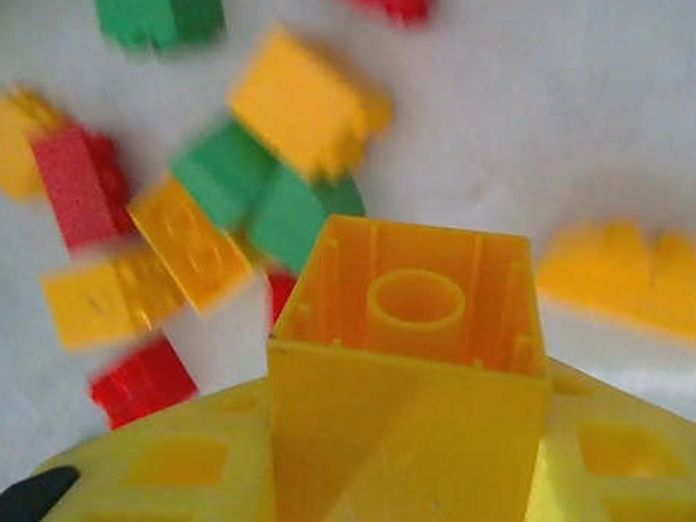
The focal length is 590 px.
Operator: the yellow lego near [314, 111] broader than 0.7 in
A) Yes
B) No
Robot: A
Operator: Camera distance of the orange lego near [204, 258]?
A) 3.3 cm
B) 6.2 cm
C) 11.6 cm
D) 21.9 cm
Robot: D
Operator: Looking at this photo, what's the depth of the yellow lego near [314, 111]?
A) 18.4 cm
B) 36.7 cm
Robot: A
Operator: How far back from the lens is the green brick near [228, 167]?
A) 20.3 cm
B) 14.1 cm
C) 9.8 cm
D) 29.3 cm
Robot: A
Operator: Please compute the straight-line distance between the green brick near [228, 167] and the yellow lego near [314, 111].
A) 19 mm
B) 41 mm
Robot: B
